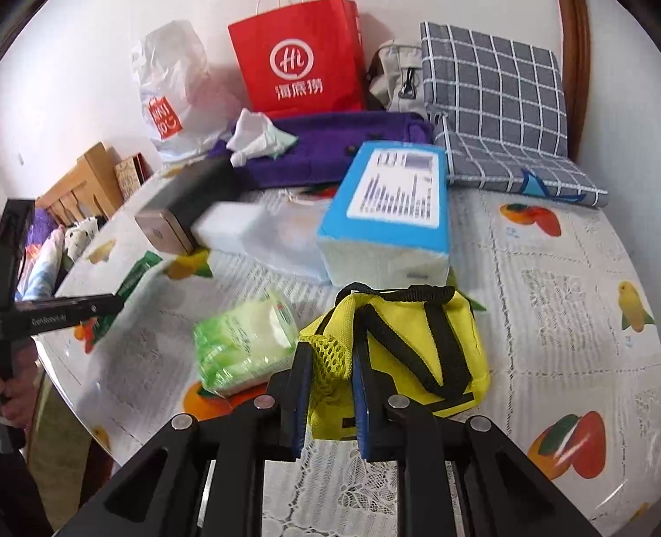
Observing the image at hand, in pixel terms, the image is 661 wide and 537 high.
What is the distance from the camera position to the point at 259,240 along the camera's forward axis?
25.5 cm

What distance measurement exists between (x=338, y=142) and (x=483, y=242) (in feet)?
0.956

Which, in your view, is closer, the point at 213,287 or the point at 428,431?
the point at 428,431

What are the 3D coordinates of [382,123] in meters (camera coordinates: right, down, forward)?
(0.092, -0.258, 0.420)

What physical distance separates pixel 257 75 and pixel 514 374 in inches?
23.60

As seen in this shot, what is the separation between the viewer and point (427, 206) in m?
0.179

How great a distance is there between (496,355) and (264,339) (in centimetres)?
15.8

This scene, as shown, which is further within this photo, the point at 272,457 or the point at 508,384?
the point at 508,384

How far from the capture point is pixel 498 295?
185mm

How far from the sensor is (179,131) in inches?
17.48

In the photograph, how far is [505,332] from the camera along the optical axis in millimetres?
164

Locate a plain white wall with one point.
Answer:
(64, 73)

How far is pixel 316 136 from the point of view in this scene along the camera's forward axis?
44.1 centimetres

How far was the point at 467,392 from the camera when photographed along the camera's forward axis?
116 millimetres

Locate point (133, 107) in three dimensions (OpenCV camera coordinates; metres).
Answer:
(-0.649, -0.542, 0.588)

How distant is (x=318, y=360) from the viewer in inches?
4.10

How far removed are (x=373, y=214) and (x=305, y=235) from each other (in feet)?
0.319

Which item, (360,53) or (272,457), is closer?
(272,457)
